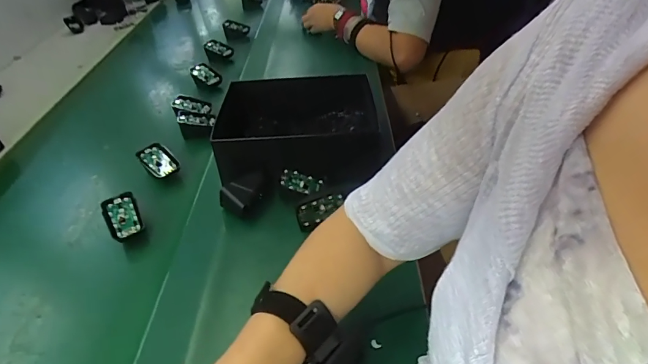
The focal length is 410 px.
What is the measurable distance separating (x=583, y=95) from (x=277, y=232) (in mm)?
395

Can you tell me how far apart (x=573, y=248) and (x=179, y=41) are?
1.100 m

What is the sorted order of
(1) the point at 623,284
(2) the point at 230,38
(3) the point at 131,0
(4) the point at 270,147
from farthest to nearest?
(3) the point at 131,0 > (2) the point at 230,38 > (4) the point at 270,147 > (1) the point at 623,284

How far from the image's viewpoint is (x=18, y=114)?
1097 mm

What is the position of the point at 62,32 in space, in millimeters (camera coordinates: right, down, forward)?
(-736, -419, 1147)

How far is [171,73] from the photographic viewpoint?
1.020m

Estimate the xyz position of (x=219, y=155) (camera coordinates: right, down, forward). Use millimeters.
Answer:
(-137, -34, 538)

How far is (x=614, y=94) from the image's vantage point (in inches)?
7.69

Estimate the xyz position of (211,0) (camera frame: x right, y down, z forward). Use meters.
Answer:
(-0.361, -0.580, 1.320)

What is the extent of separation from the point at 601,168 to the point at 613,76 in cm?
4.2

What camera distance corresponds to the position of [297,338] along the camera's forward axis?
0.323m

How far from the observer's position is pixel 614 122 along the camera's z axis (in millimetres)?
195

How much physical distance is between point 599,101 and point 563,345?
11.3 cm

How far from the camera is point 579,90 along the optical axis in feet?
0.672

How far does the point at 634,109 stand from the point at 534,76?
2.13 inches

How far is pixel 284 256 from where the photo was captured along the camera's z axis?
19.95 inches

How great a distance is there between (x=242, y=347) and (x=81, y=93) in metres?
0.736

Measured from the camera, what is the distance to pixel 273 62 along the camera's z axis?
3.166 ft

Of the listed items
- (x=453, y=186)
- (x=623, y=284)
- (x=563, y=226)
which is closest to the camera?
(x=623, y=284)

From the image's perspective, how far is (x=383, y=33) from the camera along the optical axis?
2.959ft

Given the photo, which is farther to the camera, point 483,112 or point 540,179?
point 483,112

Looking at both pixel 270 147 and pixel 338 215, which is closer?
pixel 338 215

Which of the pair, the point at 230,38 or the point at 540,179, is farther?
the point at 230,38
